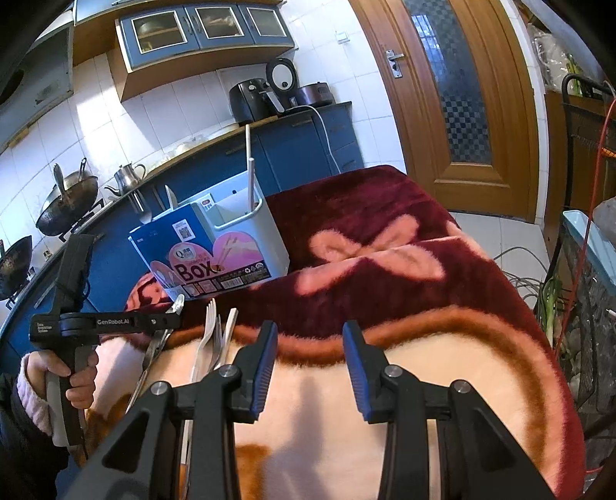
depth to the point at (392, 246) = 26 cm
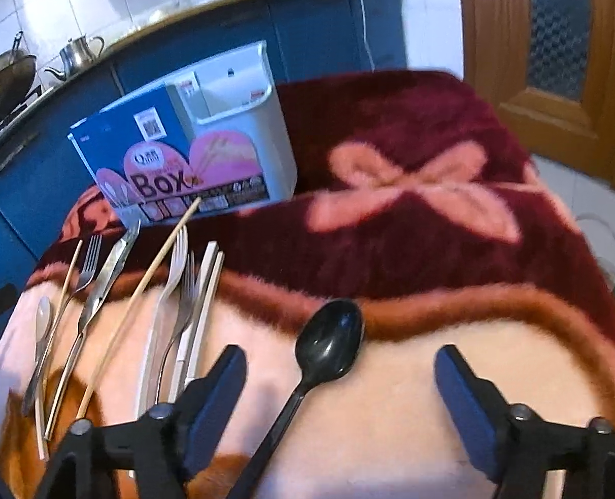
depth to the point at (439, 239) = 17 cm
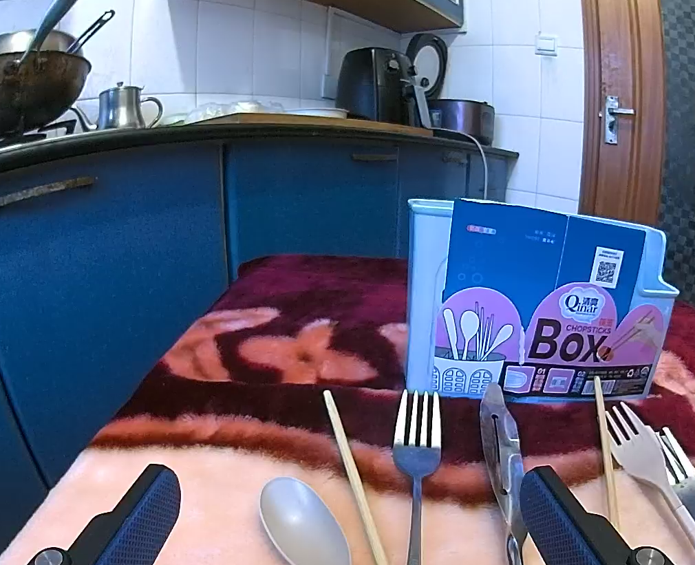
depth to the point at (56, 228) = 43 cm
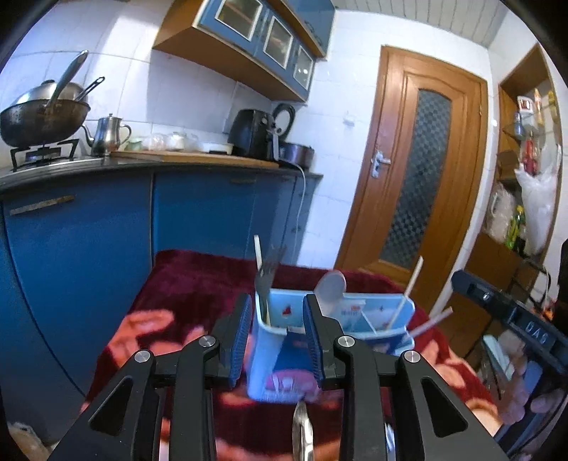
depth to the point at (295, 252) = 161 cm
